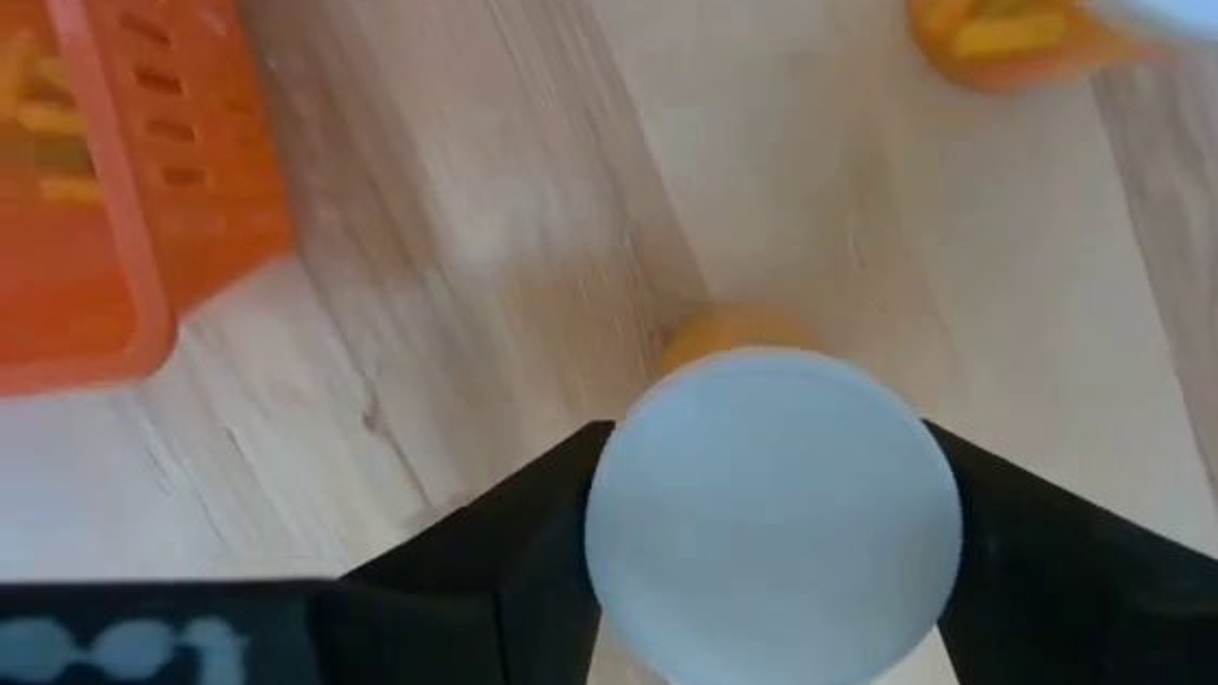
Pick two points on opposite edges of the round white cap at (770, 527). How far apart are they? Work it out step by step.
True span ≈ 4.5 cm
Edge pixels: (595, 484), (956, 574)
Span in the image = √((956 − 595)² + (574 − 484)²) = 372 px
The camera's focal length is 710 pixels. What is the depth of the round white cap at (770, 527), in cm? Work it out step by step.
Distance from the camera = focal length × true span / span in the image = 710 × 4.5 / 372 = 8.6 cm
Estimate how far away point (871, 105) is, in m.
0.142
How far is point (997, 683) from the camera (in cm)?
7.7
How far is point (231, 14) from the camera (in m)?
0.130
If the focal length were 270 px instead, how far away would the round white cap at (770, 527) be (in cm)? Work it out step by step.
Distance from the camera = focal length × true span / span in the image = 270 × 4.5 / 372 = 3.3 cm
